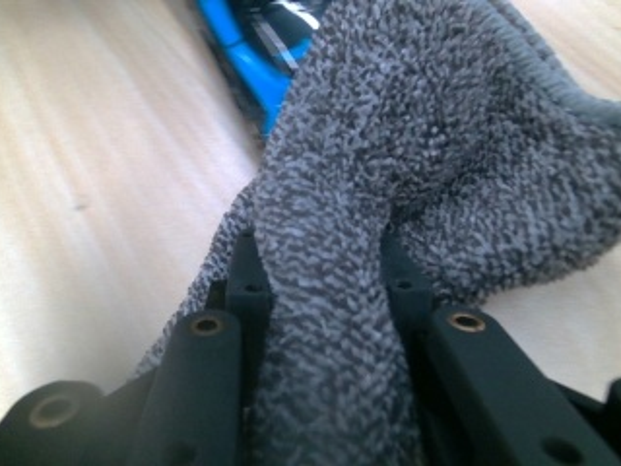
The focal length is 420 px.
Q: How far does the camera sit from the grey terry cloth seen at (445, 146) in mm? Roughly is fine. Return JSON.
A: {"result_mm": 95}
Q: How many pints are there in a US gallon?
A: There are 8 pints in a US gallon.
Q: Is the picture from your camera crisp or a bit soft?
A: It's a bit soft, with some blur, especially around the background and the edges of the gripper.
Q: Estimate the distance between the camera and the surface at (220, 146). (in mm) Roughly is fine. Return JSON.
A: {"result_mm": 144}
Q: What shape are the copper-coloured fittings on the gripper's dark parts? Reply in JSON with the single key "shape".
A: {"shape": "round"}
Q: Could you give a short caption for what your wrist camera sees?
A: A robot gripper holds a speckled grey cloth above a pale wood-look surface.
